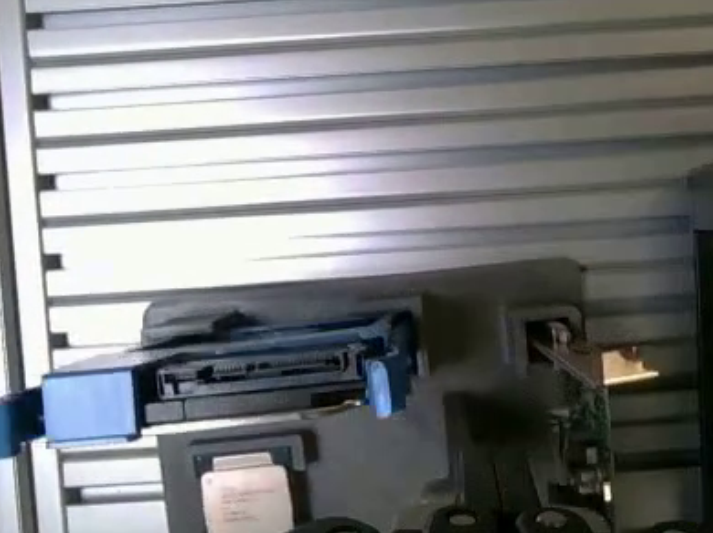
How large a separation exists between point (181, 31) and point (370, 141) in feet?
0.356

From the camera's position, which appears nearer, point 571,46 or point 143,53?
point 571,46

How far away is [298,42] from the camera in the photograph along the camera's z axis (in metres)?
0.360

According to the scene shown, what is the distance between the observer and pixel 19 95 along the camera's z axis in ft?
1.238

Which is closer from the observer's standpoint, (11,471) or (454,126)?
(454,126)

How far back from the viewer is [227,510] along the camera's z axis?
352mm

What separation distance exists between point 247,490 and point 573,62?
262 millimetres

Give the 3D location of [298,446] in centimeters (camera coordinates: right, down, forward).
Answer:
(-2.7, 8.6, 35.0)

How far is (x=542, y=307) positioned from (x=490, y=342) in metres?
0.030

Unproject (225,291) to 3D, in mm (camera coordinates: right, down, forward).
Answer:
(-64, 12, 367)

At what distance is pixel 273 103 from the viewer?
14.29 inches

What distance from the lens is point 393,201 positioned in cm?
35.9

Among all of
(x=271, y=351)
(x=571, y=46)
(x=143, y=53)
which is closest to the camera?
(x=271, y=351)

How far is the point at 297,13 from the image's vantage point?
1.181 feet

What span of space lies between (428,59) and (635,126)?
108 millimetres

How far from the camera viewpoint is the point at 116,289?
1.233ft

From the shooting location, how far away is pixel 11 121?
378mm

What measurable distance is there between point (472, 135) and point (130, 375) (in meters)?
0.212

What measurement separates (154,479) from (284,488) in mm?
73

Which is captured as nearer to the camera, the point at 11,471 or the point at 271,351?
the point at 271,351

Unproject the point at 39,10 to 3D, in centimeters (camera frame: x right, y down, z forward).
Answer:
(-15.8, -12.9, 37.6)

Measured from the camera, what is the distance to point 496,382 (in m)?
0.350

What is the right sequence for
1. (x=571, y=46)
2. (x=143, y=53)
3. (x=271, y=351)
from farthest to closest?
(x=143, y=53)
(x=571, y=46)
(x=271, y=351)
